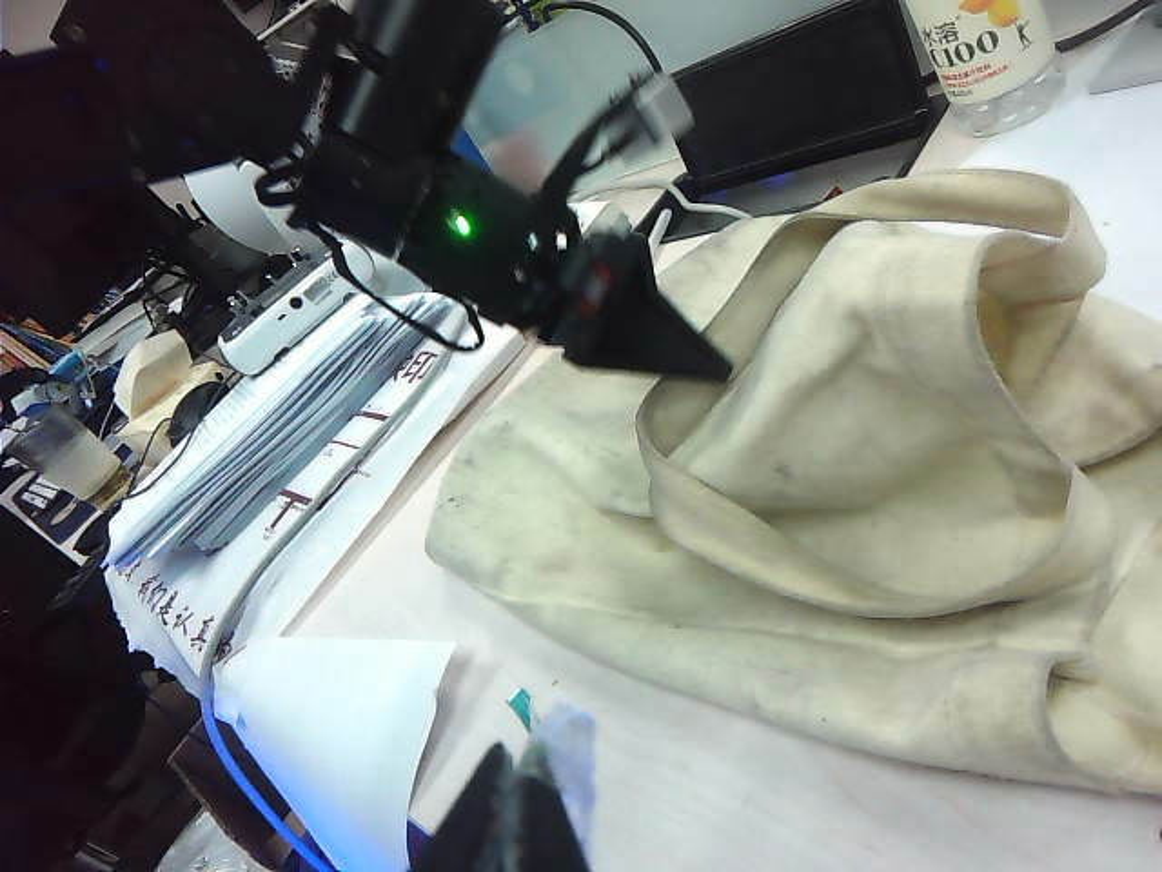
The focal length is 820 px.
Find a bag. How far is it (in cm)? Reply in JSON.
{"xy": [908, 471], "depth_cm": 29.8}
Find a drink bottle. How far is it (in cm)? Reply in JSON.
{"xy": [979, 55], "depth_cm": 48.2}
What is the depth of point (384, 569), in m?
0.56
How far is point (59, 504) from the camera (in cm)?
132.7
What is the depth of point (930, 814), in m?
0.25
